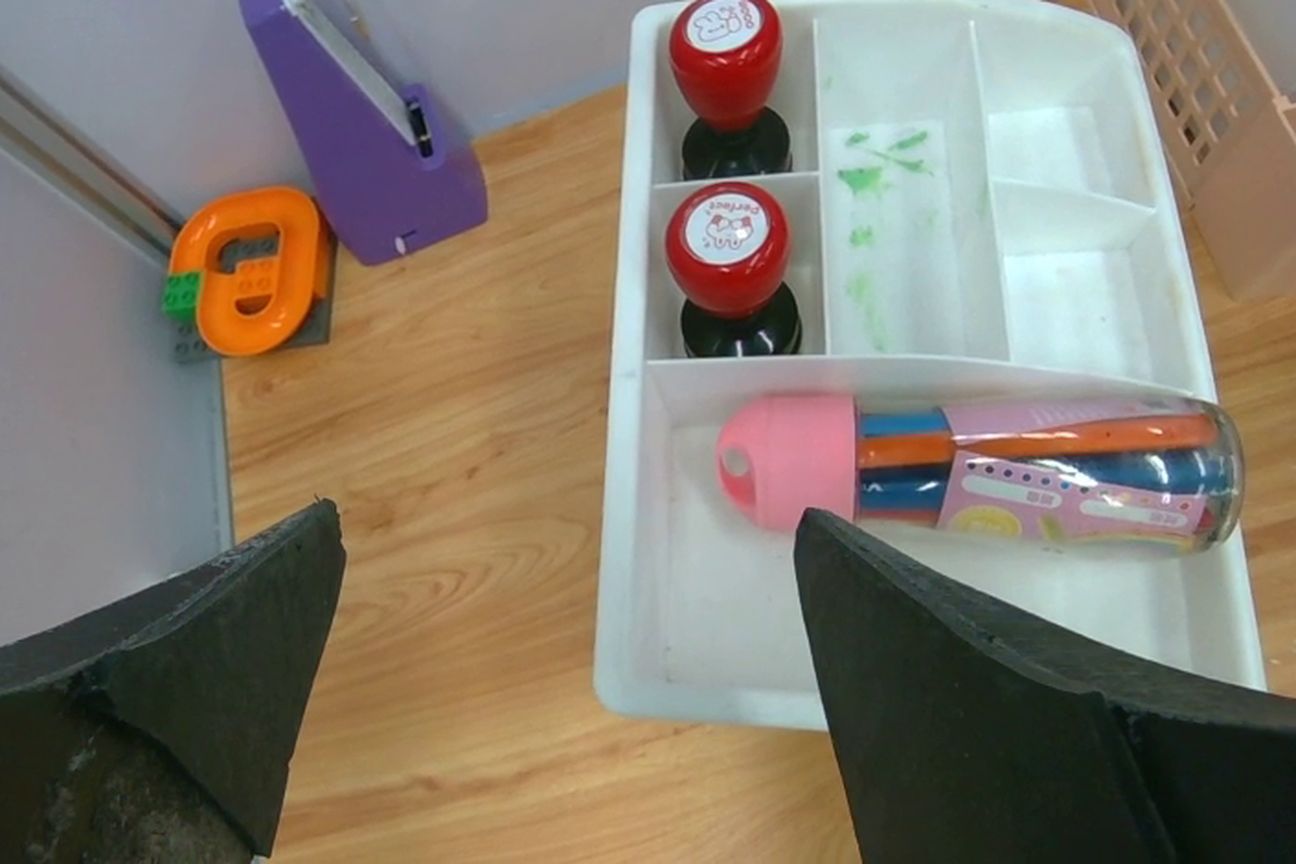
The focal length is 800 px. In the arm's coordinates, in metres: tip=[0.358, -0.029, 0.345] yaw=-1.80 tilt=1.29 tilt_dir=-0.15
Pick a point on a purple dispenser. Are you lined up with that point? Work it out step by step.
Purple dispenser: pixel (385, 147)
Going straight down, the gripper lands at: (640, 599)
Gap right in the picture: about -0.187 m
Gap up in the picture: about 0.325 m
Picture right, in the arm's axes = (cos(yaw), sin(yaw)) = (cos(-1.80), sin(-1.80)) = (-0.227, -0.974)
Picture up, in the arm's axes = (-sin(yaw), cos(yaw)) = (0.974, -0.227)
Move = gap right * picture right + gap up * picture up = -0.187 * (-0.227, -0.974) + 0.325 * (0.974, -0.227) = (0.359, 0.108) m
Goal = tip + move = (0.358, -0.029) + (0.359, 0.108) = (0.717, 0.079) m
Distance to move = sqrt(0.359^2 + 0.108^2) = 0.375 m
Lined up (within 0.02 m)? 0.375 >= 0.02, so no
